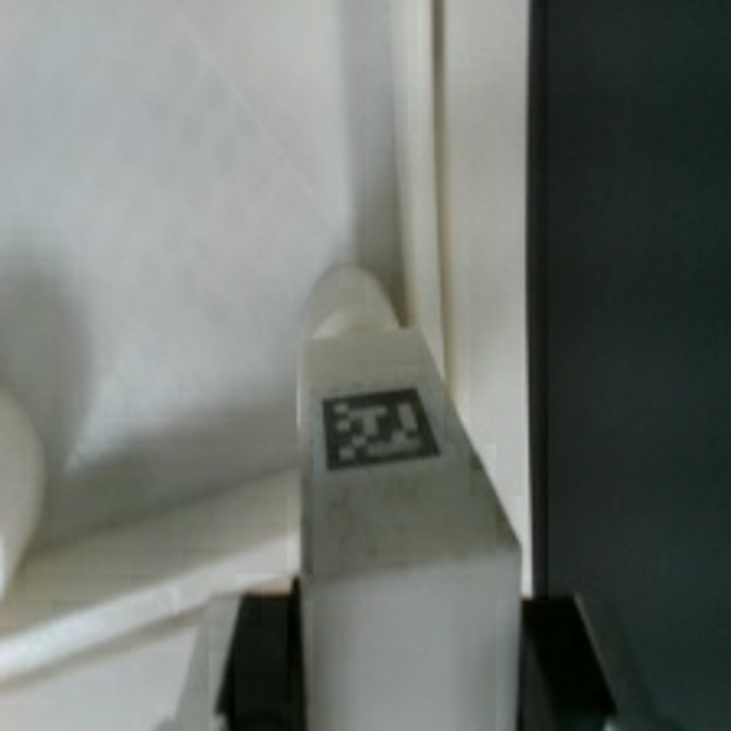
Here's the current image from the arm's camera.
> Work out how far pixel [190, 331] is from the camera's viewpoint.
16 cm
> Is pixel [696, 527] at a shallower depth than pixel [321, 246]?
No
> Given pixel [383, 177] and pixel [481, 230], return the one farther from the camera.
Pixel [383, 177]
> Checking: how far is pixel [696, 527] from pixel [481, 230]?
12 cm
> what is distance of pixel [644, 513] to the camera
19 cm
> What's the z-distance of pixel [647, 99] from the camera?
16 cm
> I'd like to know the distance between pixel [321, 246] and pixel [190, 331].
4 cm
